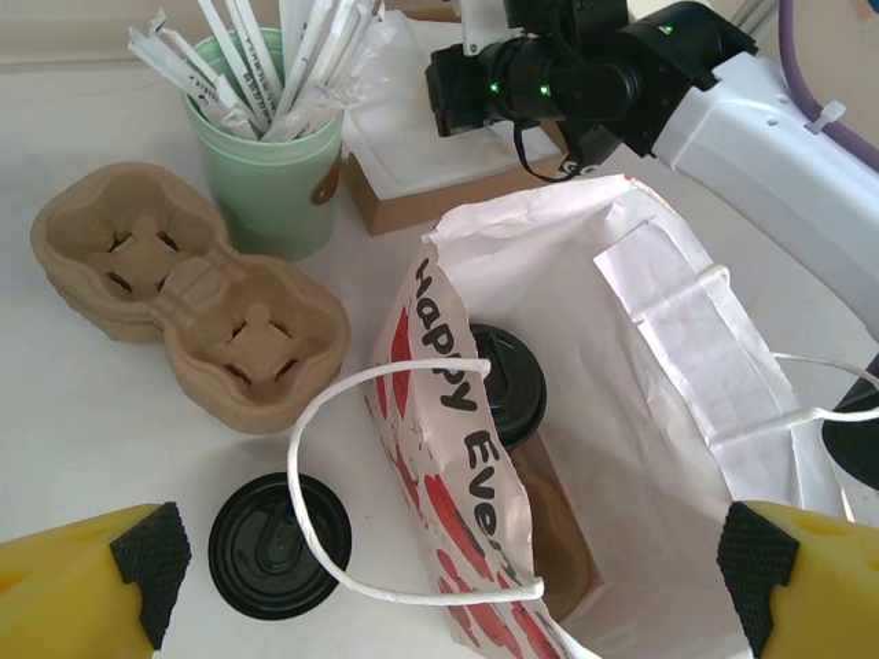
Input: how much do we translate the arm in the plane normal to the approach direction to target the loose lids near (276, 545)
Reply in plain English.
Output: Centering the claw on the loose lids near (276, 545) means moving it 11 cm to the left and 21 cm down.
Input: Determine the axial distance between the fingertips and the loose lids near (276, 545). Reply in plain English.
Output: Along where the gripper points, the separation between its tips and the loose lids near (276, 545) is 19 cm.
